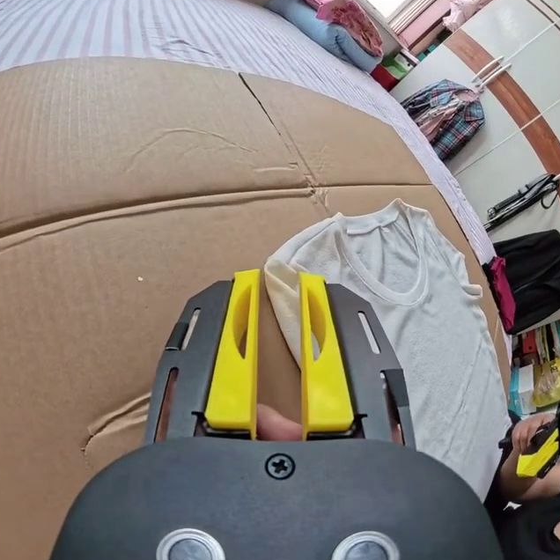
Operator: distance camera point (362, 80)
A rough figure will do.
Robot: 115 cm.
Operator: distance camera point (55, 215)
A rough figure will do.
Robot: 15 cm.
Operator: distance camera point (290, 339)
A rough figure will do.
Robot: 22 cm.
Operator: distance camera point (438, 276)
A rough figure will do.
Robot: 47 cm.
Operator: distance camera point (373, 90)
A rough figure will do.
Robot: 119 cm.
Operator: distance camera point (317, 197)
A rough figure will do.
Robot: 34 cm.
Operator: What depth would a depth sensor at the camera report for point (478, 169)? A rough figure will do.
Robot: 176 cm.
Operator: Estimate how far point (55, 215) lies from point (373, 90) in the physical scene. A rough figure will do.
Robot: 170 cm.
